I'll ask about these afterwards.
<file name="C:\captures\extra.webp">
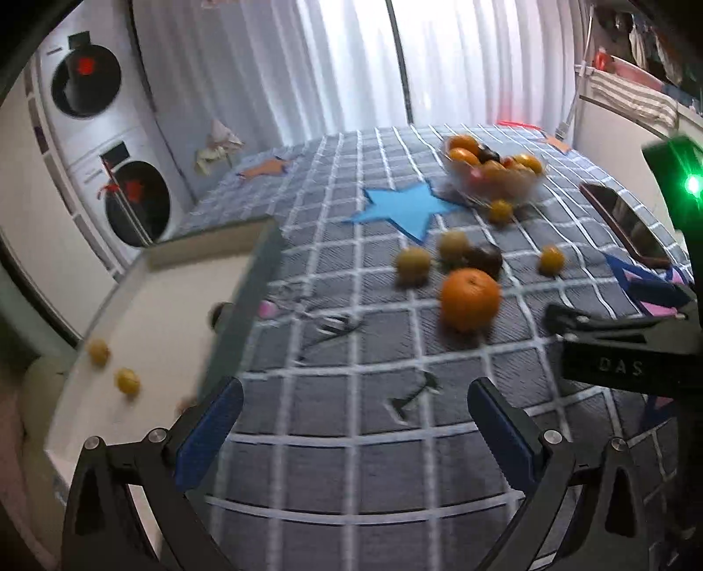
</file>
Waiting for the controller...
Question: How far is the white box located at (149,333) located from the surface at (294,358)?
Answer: 0.167 metres

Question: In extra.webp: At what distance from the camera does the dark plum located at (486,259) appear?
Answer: 0.173 metres

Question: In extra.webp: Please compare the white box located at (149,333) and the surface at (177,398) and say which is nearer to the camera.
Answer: the surface at (177,398)

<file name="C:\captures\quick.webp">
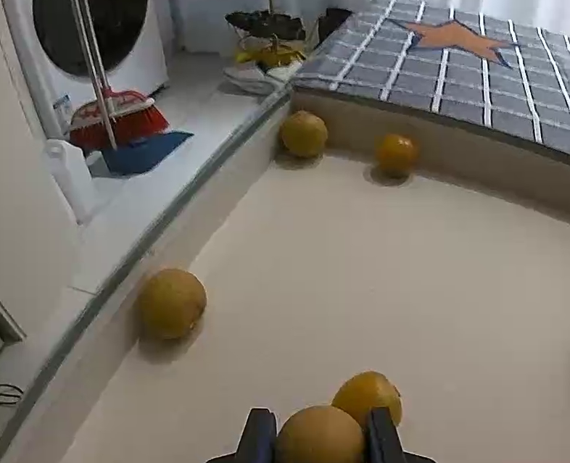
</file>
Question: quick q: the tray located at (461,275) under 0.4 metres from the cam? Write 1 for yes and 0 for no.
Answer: 1

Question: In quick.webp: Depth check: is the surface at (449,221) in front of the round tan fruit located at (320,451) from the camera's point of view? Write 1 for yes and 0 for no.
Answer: 0

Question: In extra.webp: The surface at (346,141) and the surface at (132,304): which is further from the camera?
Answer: the surface at (346,141)

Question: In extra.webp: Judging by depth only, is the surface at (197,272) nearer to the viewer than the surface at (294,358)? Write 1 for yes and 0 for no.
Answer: 0

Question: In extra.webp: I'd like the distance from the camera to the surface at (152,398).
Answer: 0.157 metres

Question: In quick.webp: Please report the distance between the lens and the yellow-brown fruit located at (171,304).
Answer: 0.156 metres

